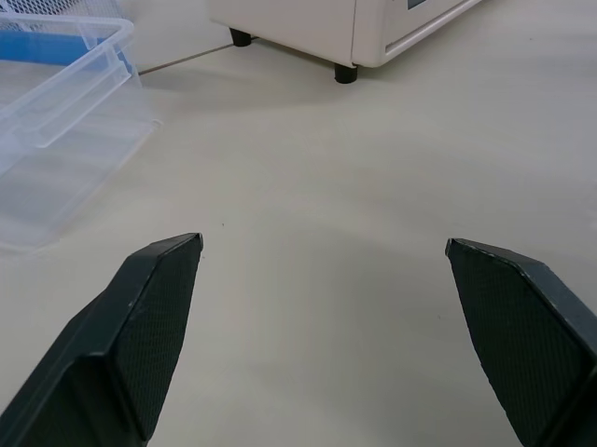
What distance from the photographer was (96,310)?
0.202 feet

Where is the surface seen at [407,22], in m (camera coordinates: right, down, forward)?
(0.079, -0.146, 0.263)

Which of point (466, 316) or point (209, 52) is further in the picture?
point (209, 52)

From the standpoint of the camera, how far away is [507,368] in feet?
0.240

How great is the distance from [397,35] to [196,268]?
9.58 inches

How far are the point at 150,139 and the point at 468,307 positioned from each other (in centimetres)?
24.5

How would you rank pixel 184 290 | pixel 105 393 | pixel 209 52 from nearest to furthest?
pixel 105 393
pixel 184 290
pixel 209 52

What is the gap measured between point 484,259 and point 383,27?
0.714ft

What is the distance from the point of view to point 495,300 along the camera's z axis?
0.078 meters

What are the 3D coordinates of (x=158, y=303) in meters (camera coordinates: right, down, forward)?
(-0.027, 0.015, 0.070)

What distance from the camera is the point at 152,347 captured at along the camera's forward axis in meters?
0.068

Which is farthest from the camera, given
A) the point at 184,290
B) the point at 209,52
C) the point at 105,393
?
the point at 209,52

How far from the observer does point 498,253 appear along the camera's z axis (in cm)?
8.2

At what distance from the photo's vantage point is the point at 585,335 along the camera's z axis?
0.193 ft

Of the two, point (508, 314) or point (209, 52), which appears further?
point (209, 52)

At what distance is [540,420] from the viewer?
6.4cm

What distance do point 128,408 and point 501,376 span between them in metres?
0.072

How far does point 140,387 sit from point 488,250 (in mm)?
78

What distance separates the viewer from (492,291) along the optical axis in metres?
0.080

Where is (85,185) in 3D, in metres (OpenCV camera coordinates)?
(-0.139, -0.025, 0.239)

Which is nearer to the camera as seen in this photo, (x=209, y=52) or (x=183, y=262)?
(x=183, y=262)

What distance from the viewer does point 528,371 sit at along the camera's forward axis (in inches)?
2.66
